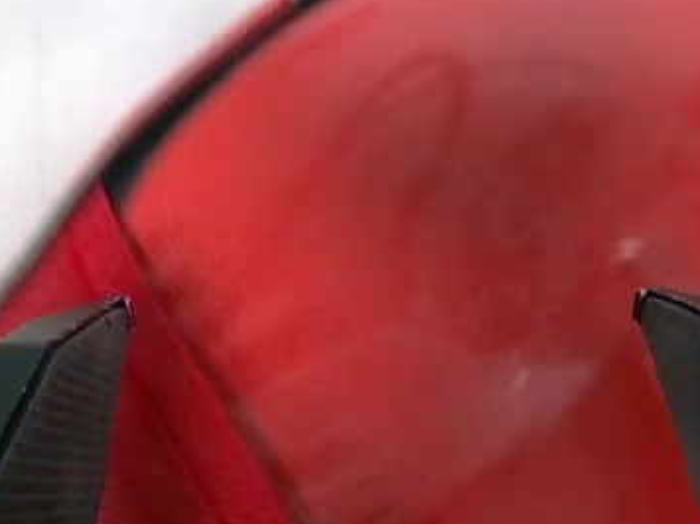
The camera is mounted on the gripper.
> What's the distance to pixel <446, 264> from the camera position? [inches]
About 4.7 in from the camera.
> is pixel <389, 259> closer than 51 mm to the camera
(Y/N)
N.
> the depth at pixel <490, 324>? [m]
I'd say 0.114 m.
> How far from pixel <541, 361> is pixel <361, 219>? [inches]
approx 1.3 in
